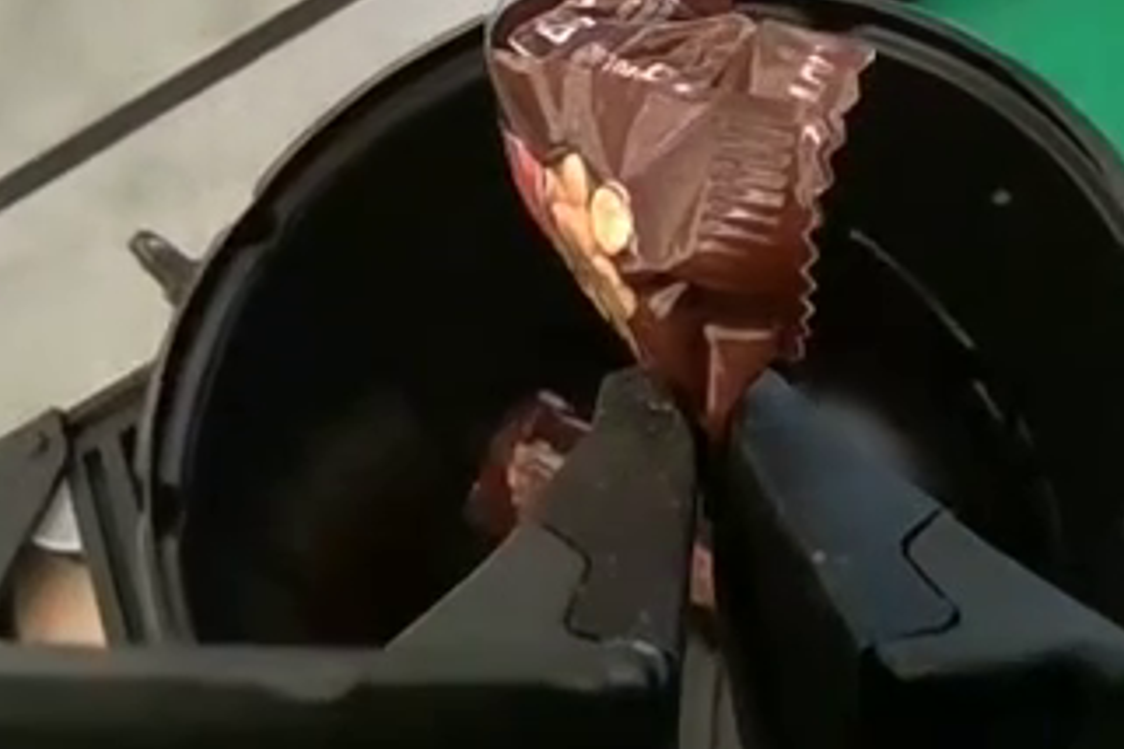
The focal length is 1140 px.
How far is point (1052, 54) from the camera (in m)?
0.364
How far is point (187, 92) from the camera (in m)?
1.785
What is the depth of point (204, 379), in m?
0.220
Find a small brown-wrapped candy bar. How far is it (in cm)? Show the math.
Position in the image: (674, 103)
Edges: (568, 261), (815, 33)
Apparent span = √((815 − 568)² + (261 − 33)²) = 336 px
True span ≈ 3.1 cm
Distance from the camera = focal length × true span ÷ apparent span = 1140 × 3.1 ÷ 336 = 10.5 cm
